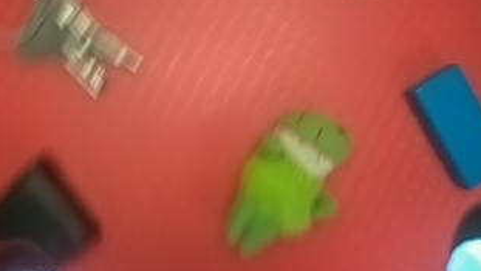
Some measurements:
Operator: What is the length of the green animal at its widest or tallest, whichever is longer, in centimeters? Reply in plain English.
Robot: It comes to about 6.2 centimetres.
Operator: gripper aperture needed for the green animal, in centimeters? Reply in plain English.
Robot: About 4.4 centimetres across.
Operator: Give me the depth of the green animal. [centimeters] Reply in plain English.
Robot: 23.2 centimetres from the camera.
